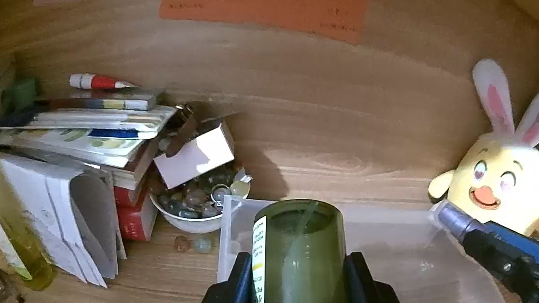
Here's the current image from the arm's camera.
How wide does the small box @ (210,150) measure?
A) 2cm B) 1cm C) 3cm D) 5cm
C)
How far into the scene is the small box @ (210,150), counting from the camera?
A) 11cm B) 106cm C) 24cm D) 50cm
C)
